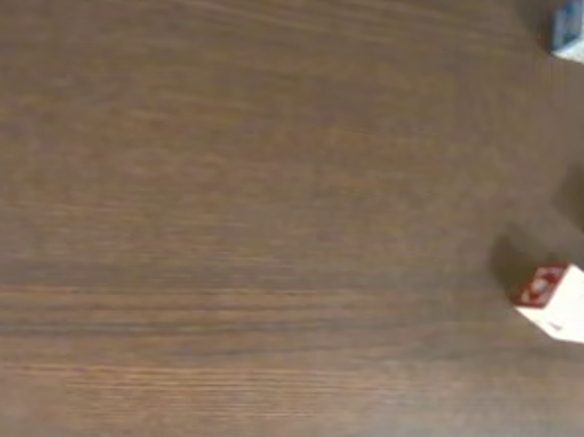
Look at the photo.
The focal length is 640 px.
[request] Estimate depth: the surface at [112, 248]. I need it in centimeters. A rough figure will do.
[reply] 30 cm
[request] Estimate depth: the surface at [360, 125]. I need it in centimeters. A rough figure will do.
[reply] 34 cm
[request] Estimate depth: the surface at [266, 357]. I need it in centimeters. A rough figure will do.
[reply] 31 cm
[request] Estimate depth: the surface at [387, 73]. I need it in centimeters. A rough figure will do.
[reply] 34 cm
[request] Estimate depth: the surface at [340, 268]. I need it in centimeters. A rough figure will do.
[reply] 33 cm
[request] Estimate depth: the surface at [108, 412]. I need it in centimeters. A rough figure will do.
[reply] 30 cm
